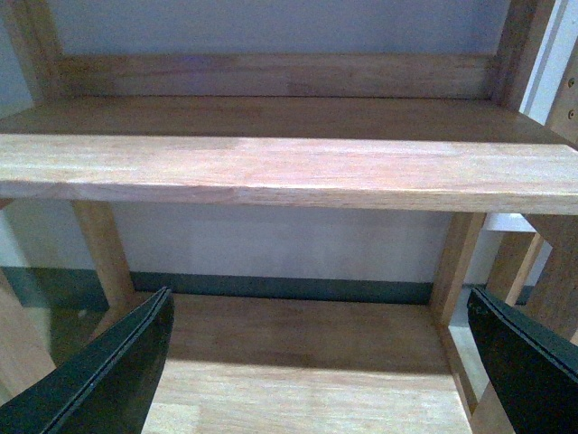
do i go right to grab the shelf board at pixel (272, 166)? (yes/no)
No.

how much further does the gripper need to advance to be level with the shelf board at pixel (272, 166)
21.8 cm.

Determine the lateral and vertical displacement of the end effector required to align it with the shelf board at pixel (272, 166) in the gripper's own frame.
2.3 cm to the left and 4.7 cm down.

